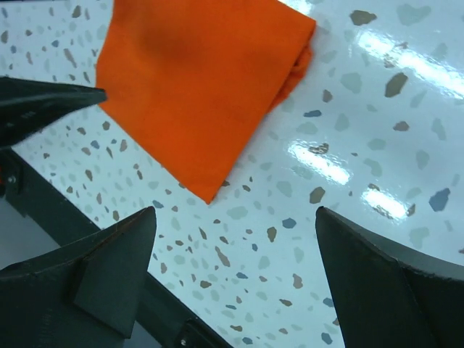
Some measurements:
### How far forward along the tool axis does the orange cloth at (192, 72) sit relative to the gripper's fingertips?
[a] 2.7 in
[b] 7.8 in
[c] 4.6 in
b

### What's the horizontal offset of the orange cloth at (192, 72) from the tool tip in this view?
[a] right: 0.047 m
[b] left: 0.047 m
b

